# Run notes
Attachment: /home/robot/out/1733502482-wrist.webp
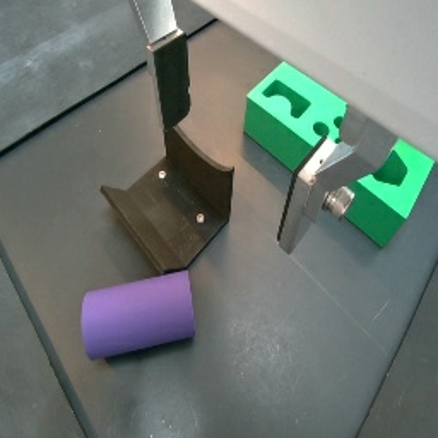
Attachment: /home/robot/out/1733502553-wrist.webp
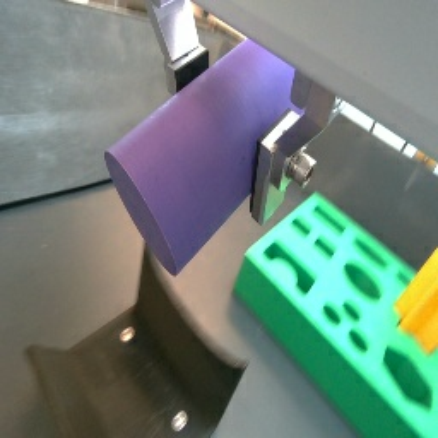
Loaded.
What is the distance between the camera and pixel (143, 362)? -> I'd estimate 24.2 cm.
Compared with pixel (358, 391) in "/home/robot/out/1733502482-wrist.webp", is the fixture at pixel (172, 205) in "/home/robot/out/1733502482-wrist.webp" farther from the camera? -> Yes
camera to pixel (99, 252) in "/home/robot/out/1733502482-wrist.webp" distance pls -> I'd estimate 32.3 cm.
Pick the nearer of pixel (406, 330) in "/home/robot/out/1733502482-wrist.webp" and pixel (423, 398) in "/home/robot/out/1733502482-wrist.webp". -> It looks like pixel (423, 398) in "/home/robot/out/1733502482-wrist.webp" is nearer.
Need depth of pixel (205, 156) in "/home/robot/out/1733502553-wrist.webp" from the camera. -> Looks like 11.5 cm.
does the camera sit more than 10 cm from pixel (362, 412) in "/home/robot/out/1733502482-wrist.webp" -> Yes
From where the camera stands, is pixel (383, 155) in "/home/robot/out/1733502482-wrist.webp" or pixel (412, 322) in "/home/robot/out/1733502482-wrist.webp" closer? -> I'd say pixel (383, 155) in "/home/robot/out/1733502482-wrist.webp".
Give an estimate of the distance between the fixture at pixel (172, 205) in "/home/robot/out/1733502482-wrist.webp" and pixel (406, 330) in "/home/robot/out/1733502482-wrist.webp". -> It comes to 28.9 cm.
